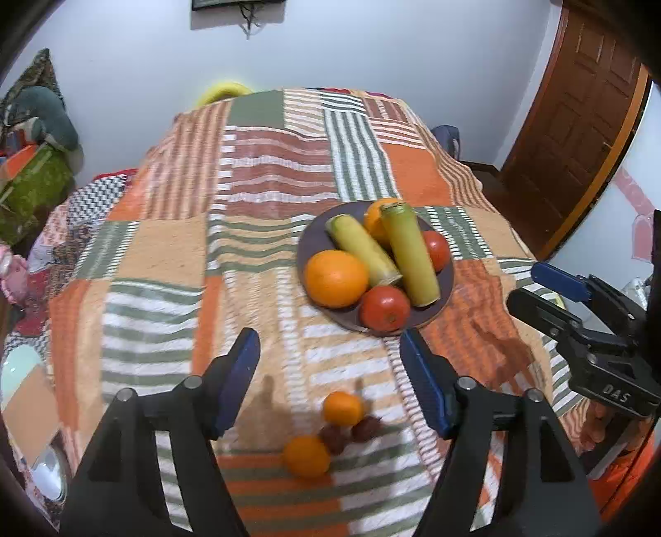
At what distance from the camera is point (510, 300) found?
0.124 m

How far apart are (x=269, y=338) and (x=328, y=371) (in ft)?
0.205

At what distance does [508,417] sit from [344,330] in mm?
198

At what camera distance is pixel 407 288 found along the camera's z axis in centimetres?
26.0

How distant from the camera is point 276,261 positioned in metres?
0.286

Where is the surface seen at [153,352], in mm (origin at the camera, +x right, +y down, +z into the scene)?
(-181, 87, 201)

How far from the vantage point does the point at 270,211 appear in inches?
13.80

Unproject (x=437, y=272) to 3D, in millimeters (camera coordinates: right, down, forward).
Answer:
(129, 7, 292)

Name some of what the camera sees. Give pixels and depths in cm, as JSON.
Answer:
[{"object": "plate", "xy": [313, 243], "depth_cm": 30.3}, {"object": "bed", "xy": [165, 248], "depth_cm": 28.0}]

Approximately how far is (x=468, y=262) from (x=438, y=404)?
0.299 meters

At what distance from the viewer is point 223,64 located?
78.5cm

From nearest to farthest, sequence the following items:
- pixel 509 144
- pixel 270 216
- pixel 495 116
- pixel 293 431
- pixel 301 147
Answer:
pixel 293 431
pixel 270 216
pixel 301 147
pixel 495 116
pixel 509 144

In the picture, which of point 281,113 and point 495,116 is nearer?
point 281,113

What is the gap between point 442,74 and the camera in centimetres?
107.2

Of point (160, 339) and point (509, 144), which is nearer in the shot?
point (160, 339)

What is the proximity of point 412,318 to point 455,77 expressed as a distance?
1623mm

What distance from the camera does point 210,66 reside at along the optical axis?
30.20 inches

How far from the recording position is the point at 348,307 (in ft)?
0.850
